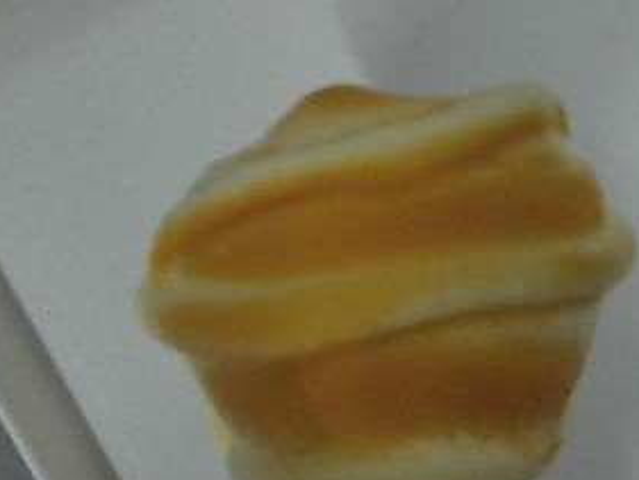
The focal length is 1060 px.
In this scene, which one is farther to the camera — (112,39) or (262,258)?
(112,39)

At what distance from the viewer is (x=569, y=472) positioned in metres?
0.232

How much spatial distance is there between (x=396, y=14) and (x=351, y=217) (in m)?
0.089

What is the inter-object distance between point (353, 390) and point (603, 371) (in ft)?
0.385

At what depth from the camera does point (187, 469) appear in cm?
22.9

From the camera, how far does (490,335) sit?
12.4 cm

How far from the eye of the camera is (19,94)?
8.07 inches

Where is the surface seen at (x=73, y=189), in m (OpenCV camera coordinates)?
(-0.049, -0.010, 0.211)

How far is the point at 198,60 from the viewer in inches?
8.03

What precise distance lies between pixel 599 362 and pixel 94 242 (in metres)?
0.107

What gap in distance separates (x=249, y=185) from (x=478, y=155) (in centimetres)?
2.8

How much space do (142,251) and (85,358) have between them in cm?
2.6

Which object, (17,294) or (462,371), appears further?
(17,294)

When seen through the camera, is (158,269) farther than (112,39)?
No

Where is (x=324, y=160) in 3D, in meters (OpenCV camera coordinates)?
(0.001, -0.010, 0.127)

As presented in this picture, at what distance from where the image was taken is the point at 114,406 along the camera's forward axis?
8.85 inches

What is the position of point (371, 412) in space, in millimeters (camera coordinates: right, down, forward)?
(6, 20, 123)

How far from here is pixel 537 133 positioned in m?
0.129

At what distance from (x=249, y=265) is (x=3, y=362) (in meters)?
0.110

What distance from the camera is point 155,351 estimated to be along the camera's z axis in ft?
0.727

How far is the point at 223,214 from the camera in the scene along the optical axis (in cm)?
12.8
